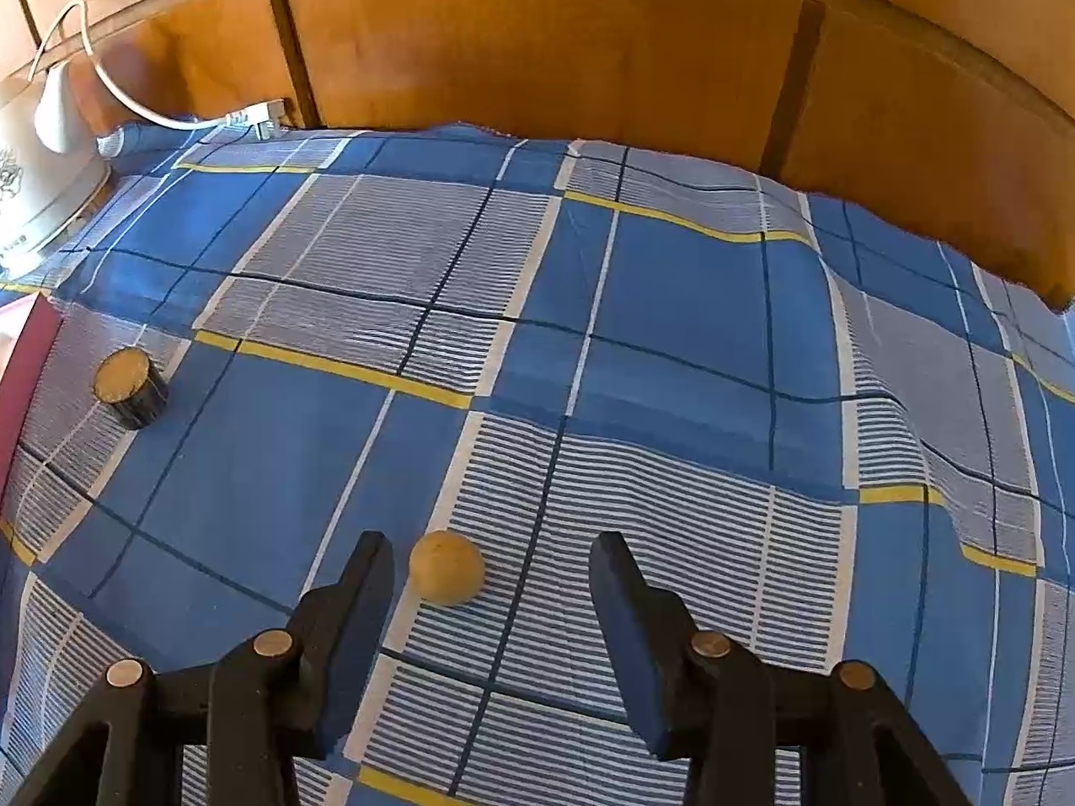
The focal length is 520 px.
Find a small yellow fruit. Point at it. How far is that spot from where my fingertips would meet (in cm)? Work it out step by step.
Where the fingertips would meet: pixel (494, 548), depth ≈ 12.9 cm
Small yellow fruit: pixel (447, 568), depth ≈ 16.8 cm
Forward = object depth − fingertip depth = 16.8 − 12.9 = 3.9 cm
Right of the fingertips ≈ -1.5 cm
Down from the fingertips ≈ 1.8 cm
Distance = √(forward² + right² + down²) = √(3.9² + (-1.5)² + 1.8²) = 4.5 cm
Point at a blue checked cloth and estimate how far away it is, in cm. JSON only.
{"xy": [671, 340], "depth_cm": 23.4}
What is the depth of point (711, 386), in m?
0.22
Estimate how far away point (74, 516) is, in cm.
19.1
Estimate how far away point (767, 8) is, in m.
0.22
